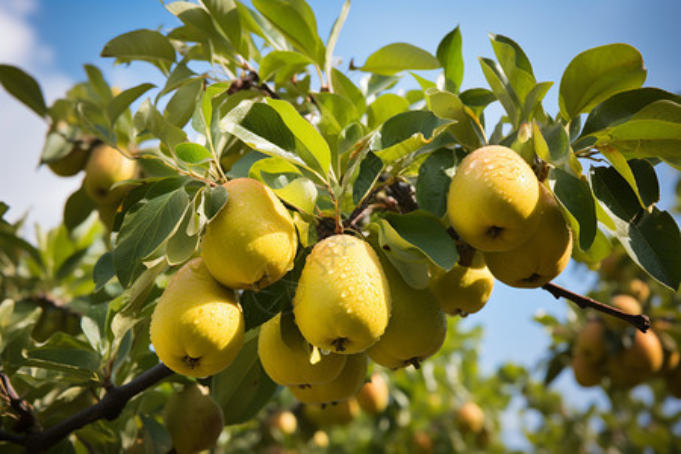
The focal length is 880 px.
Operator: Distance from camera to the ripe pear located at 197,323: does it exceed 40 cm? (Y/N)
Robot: Y
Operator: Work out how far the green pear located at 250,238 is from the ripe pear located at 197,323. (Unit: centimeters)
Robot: approximately 7.0 cm
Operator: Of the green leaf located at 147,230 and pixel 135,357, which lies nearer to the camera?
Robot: the green leaf located at 147,230
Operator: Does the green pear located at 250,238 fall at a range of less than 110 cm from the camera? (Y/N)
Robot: Y
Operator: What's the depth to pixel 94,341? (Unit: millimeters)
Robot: approximately 873 mm
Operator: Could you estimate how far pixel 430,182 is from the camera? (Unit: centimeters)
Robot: approximately 70.2 cm
